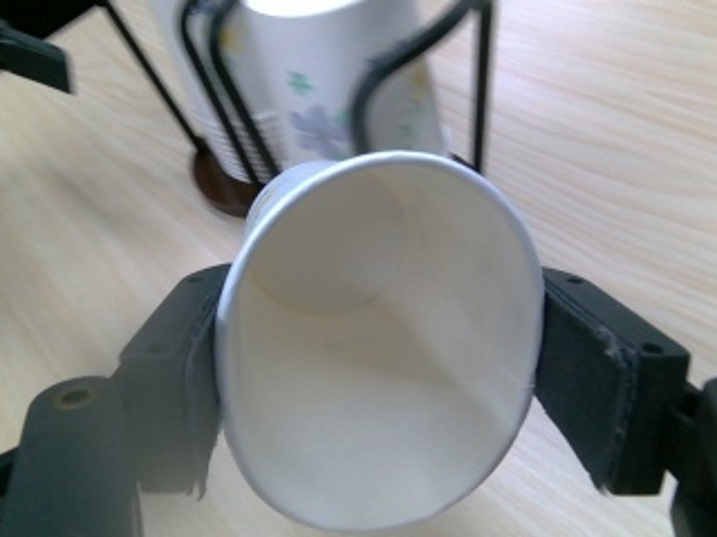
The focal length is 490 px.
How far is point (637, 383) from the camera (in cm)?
6.8
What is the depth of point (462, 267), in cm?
11.1
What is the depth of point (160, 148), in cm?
35.2
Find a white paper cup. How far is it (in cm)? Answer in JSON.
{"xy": [379, 307], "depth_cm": 15.0}
